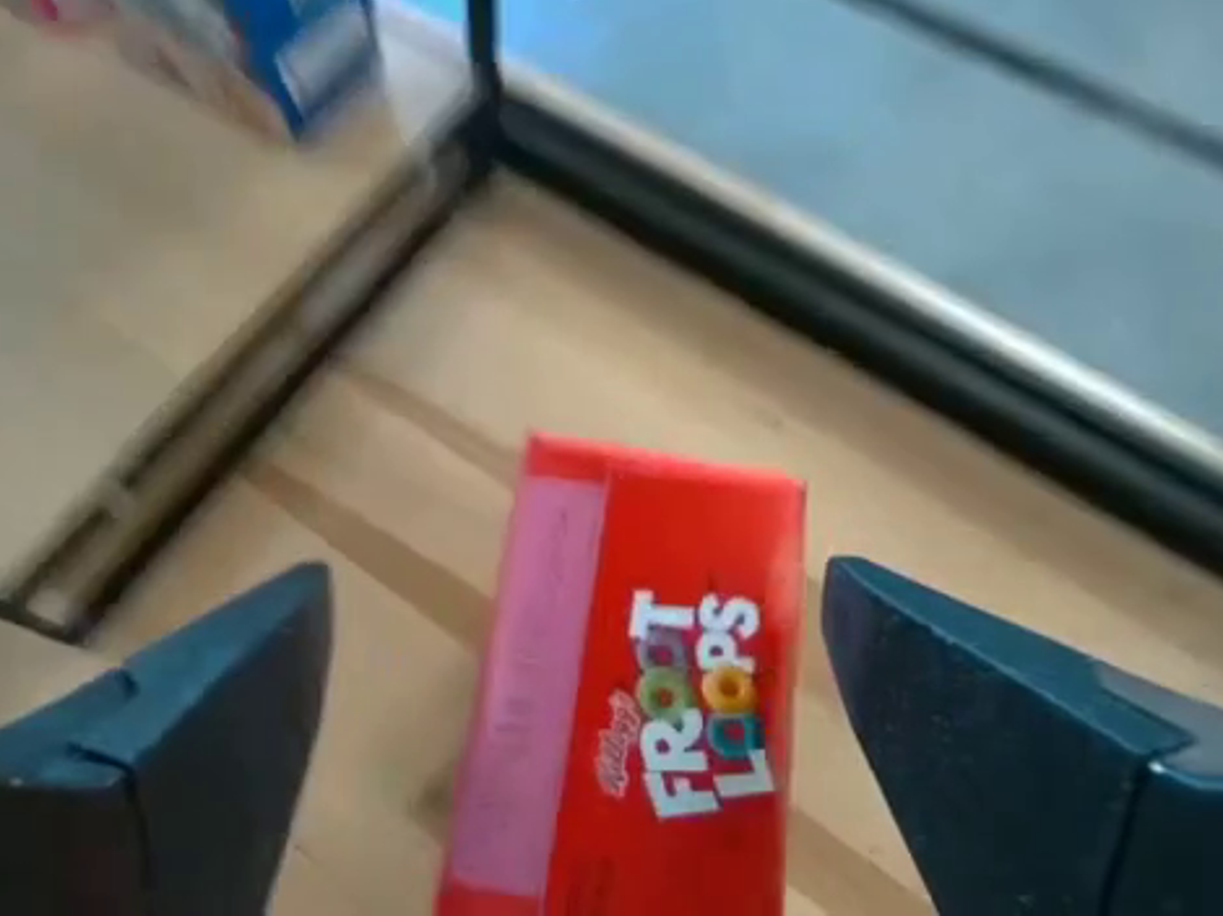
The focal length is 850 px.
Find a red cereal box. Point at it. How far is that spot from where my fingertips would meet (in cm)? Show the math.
Where the fingertips would meet: pixel (592, 591), depth ≈ 10.9 cm
Red cereal box: pixel (625, 771), depth ≈ 10.7 cm
Forward = object depth - fingertip depth = 10.7 - 10.9 = -0.2 cm
Right of the fingertips ≈ 0.4 cm
Down from the fingertips ≈ 2.3 cm
Total distance = √(forward² + right² + down²) = √((-0.2)² + 0.4² + 2.3²) = 2.3 cm
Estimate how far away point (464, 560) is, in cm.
24.1
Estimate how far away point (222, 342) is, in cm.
21.6
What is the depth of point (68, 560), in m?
0.206
